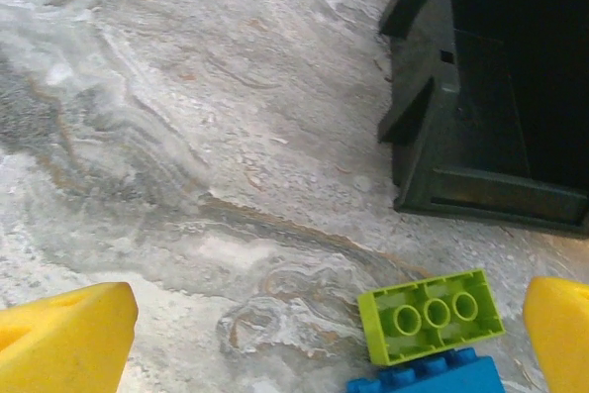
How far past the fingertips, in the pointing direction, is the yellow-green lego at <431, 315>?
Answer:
About 6.9 centimeters.
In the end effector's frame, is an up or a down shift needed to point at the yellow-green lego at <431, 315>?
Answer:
Down.
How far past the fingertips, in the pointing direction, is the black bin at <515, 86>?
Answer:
About 21.8 centimeters.
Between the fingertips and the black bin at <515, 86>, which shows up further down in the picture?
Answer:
The fingertips.
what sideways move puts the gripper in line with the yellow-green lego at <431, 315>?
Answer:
Right 5.2 centimeters.
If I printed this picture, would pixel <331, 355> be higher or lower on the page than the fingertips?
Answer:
Lower.
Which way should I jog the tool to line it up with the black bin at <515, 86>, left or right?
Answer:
Right.
